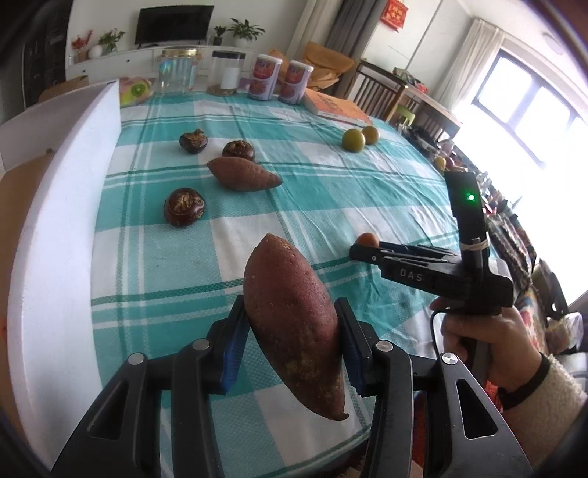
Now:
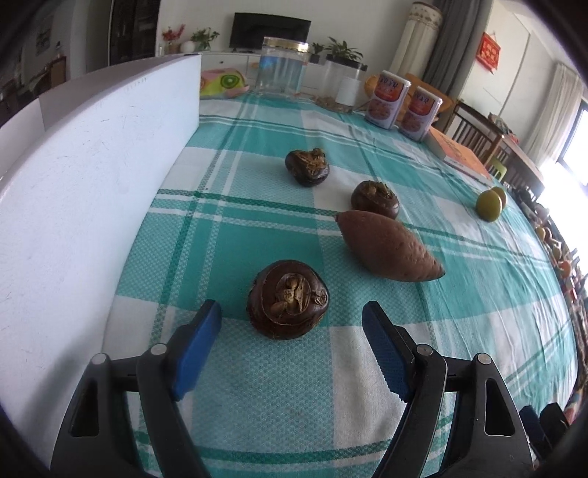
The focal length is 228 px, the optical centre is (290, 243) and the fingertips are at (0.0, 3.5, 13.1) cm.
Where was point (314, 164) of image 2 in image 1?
[196, 139]
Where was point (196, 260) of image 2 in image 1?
[136, 204]
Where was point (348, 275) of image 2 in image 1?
[219, 193]
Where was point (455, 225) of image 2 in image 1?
[311, 157]
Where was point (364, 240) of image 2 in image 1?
[221, 171]
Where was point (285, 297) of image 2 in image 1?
[179, 201]
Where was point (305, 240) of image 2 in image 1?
[193, 182]
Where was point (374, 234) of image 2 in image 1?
[225, 166]
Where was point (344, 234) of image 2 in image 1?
[212, 172]
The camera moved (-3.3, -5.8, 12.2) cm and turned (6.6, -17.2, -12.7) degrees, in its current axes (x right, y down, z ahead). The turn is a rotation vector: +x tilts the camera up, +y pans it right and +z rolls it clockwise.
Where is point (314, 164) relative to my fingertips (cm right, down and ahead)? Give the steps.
Same point in image 1: (196, 139)
Lens distortion: too large to triangulate
Estimated depth ≈ 19.6 cm
Right of the camera ≈ 2.1 cm
Down from the camera ≈ -7.2 cm
Offset = (right, down, depth) − fingertips = (2.1, -7.2, 19.6) − (0.0, 3.5, 13.1) = (2.1, -10.7, 6.5) cm
Between the fingers? no
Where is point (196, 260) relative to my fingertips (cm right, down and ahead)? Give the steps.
Same point in image 1: (136, 204)
Lens distortion: too large to triangulate
Estimated depth ≈ 13.6 cm
Right of the camera ≈ -6.1 cm
Down from the camera ≈ 1.1 cm
Offset = (right, down, depth) − fingertips = (-6.1, 1.1, 13.6) − (0.0, 3.5, 13.1) = (-6.1, -2.4, 0.5) cm
Between the fingers? no
